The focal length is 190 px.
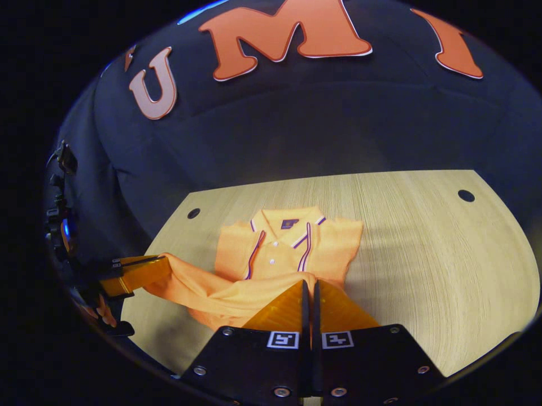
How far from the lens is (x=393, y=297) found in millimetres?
188

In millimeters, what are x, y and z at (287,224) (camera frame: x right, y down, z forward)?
(34, 53, 383)

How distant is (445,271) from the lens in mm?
170

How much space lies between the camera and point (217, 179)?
0.612 metres

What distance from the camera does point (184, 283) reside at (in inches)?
8.34

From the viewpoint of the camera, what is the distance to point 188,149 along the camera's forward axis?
53.4cm

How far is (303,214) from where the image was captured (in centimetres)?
38.9

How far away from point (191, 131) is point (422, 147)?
647 millimetres

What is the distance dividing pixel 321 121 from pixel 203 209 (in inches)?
17.63

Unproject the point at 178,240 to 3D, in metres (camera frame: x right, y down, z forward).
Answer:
(-0.274, 0.118, 0.468)

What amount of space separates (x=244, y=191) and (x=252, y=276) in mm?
329

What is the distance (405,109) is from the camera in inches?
10.52

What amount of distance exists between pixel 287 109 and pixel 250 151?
0.563 feet

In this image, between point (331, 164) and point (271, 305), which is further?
point (331, 164)

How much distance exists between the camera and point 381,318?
0.170 metres

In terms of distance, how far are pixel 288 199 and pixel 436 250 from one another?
367mm

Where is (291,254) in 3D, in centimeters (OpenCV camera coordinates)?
(3.4, 10.6, 31.4)

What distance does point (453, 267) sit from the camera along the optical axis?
165mm

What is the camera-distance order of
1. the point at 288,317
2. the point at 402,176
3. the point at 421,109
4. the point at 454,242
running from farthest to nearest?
the point at 402,176
the point at 421,109
the point at 454,242
the point at 288,317

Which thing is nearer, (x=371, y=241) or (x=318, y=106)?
(x=371, y=241)

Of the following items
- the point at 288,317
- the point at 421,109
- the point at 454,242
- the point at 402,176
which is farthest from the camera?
the point at 402,176

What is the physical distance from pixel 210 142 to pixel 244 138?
0.115m
